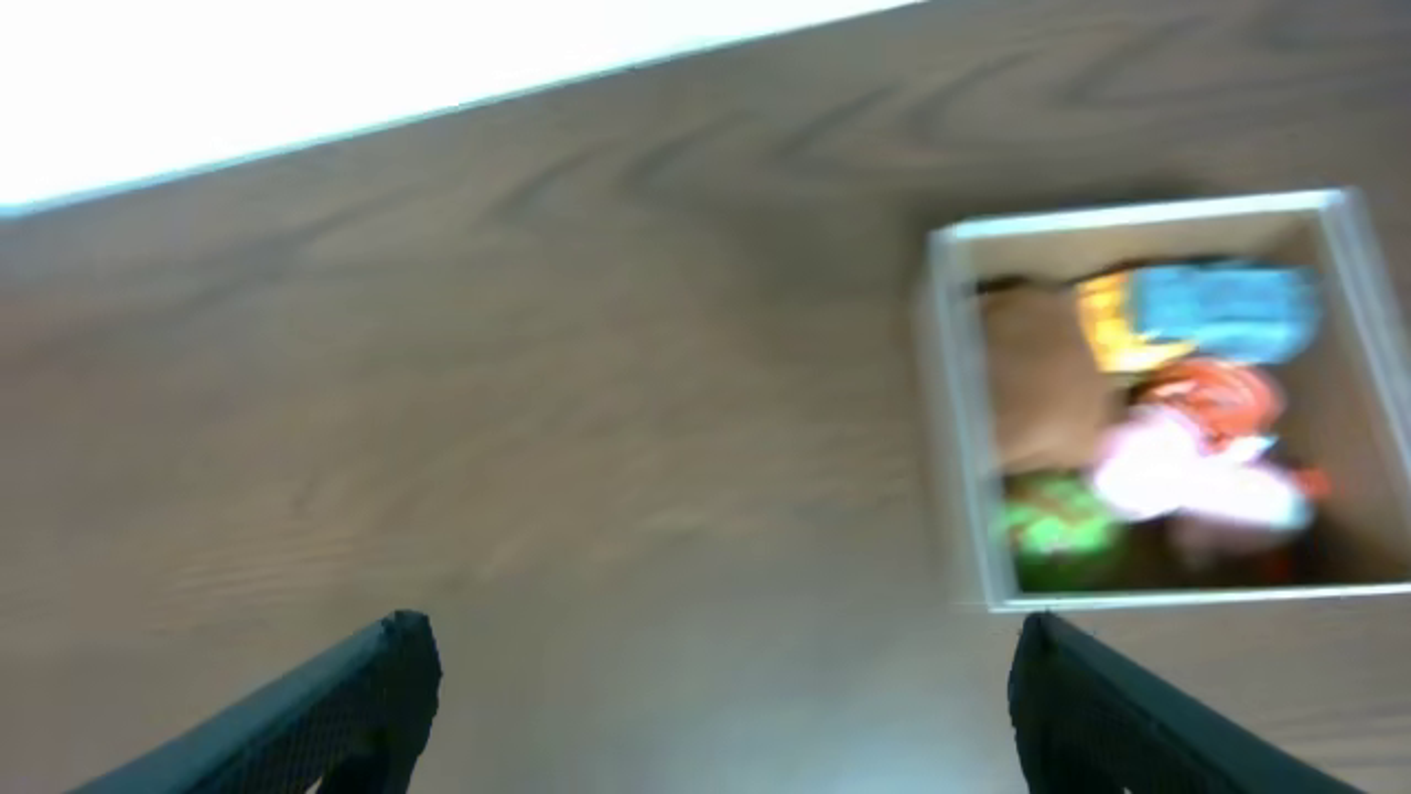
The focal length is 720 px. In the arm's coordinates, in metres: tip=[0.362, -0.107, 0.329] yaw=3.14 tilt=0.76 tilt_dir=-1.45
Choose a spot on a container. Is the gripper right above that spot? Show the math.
Container: pixel (1301, 228)
Spot straight below the gripper: (771, 624)
Offset right in the picture ≈ 0.276 m
Offset up in the picture ≈ 0.196 m
Picture right, in the arm's axes = (cos(yaw), sin(yaw)) = (cos(3.14), sin(3.14)) = (-1.000, 0.002)
Picture up, in the arm's axes = (-sin(yaw), cos(yaw)) = (-0.002, -1.000)
Move = offset right × picture right + offset up × picture up = 0.276 × (-1.000, 0.002) + 0.196 × (-0.002, -1.000) = (-0.276, -0.195) m
Goal = tip + move = (0.362, -0.107) + (-0.276, -0.195) = (0.086, -0.302) m
Length of the move = √((-0.276)² + (-0.195)²) = 0.338 m
Lined up (within 0.02 m)? 0.338 ≥ 0.02, so no
